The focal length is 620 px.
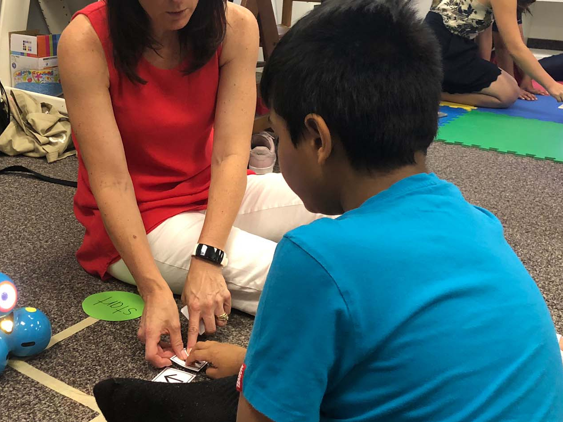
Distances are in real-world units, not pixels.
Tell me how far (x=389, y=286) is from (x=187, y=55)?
80 centimetres

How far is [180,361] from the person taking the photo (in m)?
1.01

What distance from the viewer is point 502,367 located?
54 centimetres

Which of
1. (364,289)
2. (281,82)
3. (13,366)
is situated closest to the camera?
(364,289)

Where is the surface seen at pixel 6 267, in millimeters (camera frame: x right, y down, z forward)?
(-598, 122, 1315)

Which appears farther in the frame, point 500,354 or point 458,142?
point 458,142

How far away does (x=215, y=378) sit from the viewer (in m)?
0.97

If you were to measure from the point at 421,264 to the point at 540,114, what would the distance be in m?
2.79

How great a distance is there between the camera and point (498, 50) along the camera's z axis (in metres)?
3.50

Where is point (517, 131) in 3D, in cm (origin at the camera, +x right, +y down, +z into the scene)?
(100, -34, 270)

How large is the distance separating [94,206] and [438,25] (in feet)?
7.39

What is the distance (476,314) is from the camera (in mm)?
528

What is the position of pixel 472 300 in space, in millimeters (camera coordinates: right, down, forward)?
(160, 75, 531)

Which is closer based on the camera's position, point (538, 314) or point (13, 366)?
point (538, 314)

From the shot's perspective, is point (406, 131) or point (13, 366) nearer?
point (406, 131)

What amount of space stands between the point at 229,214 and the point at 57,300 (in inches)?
15.3

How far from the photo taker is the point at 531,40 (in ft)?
15.7

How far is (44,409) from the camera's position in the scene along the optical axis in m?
0.90

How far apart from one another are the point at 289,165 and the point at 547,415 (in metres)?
0.34

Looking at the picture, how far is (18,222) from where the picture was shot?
1.56 metres

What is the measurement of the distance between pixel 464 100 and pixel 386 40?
2.77 metres

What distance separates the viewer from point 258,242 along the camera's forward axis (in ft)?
3.92

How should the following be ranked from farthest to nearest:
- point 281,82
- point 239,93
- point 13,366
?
point 239,93
point 13,366
point 281,82
